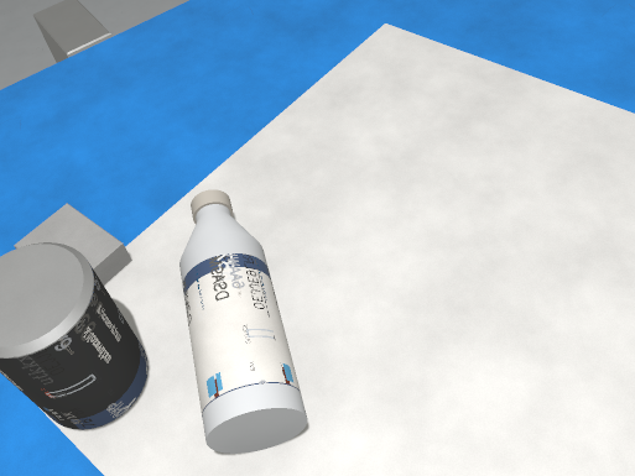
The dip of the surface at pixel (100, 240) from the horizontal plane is 0 deg.
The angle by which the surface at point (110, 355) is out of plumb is 0 deg.
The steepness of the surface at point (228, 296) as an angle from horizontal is 3 deg.
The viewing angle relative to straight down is 38 deg.
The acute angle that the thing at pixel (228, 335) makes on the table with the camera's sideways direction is 75 deg.
